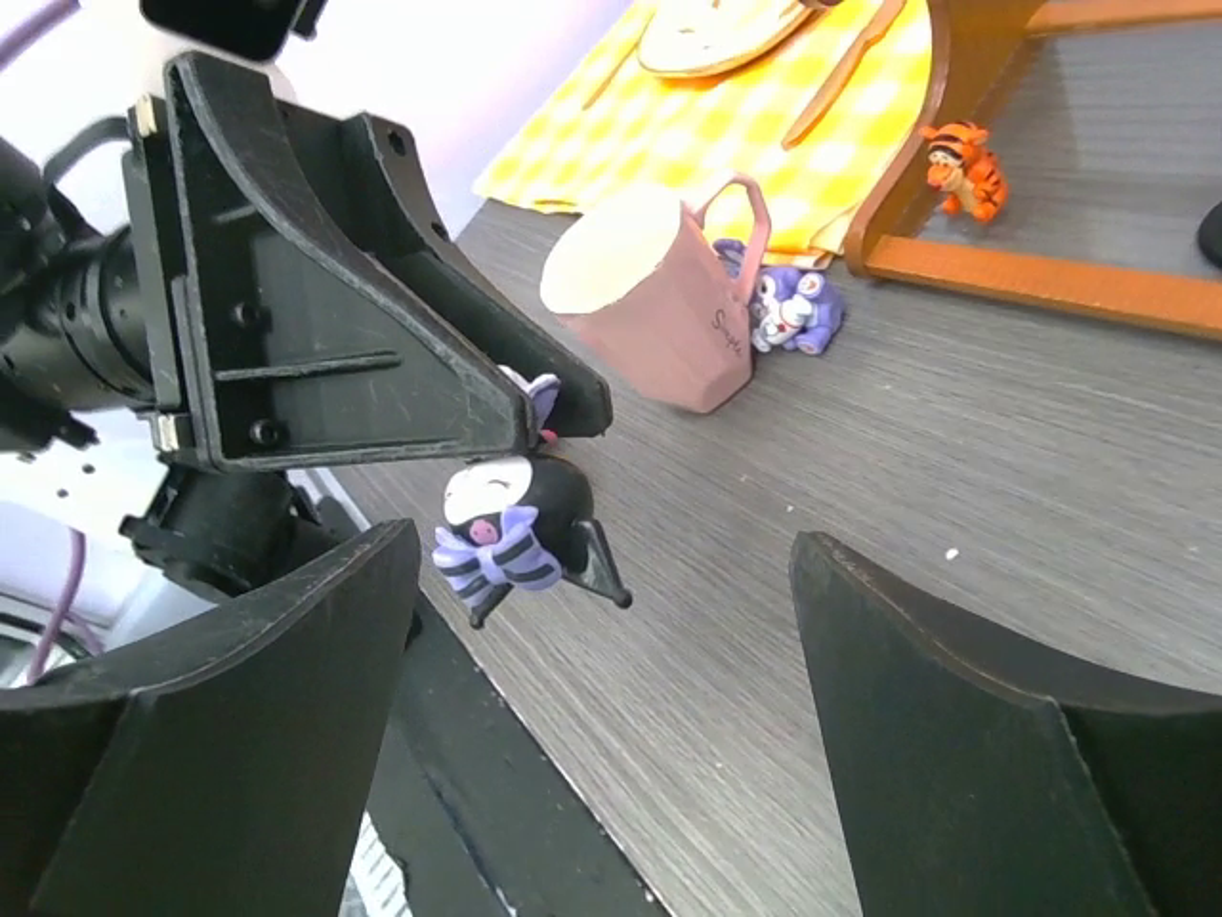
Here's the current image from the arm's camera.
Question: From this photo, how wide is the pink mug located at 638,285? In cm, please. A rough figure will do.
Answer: 11 cm

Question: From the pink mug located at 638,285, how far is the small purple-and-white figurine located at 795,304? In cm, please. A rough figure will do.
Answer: 9 cm

